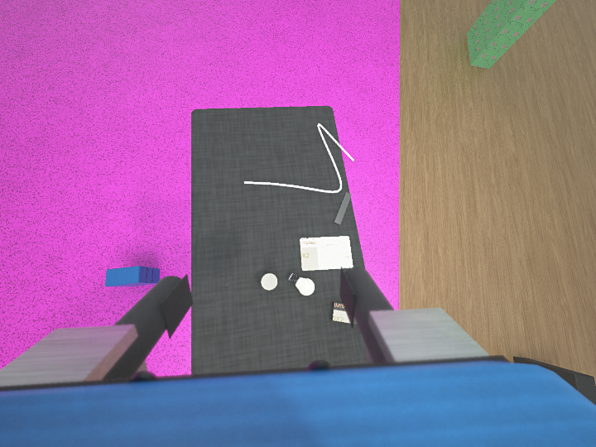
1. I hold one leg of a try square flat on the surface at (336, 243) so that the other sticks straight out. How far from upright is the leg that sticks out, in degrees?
0
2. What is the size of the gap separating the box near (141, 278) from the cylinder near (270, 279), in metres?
0.154
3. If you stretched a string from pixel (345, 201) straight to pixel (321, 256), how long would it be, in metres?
0.109
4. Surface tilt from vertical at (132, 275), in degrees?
90
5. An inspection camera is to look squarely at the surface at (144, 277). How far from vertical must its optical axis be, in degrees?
90
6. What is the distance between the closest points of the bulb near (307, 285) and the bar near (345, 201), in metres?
0.107
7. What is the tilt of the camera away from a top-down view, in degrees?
17
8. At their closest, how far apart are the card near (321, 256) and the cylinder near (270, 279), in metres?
0.044
